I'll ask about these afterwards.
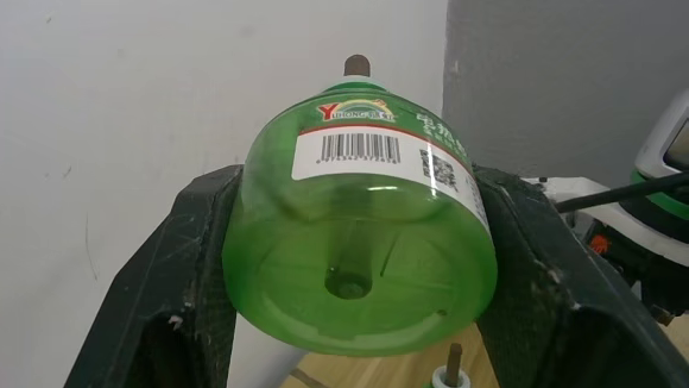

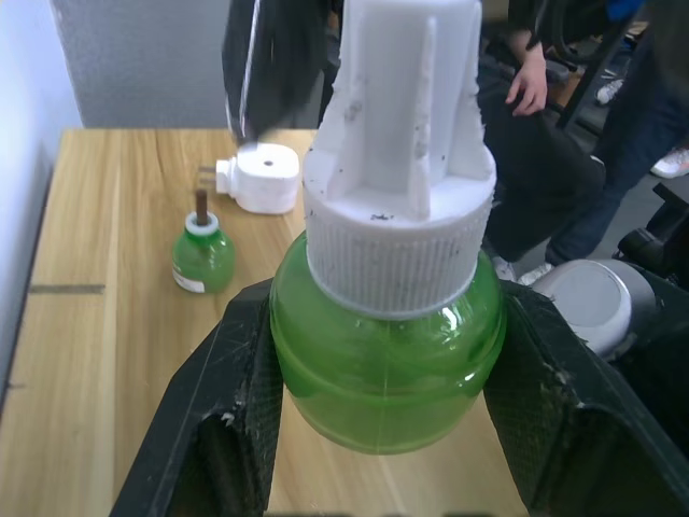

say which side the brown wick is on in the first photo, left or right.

right

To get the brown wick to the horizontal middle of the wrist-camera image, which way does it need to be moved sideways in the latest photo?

right

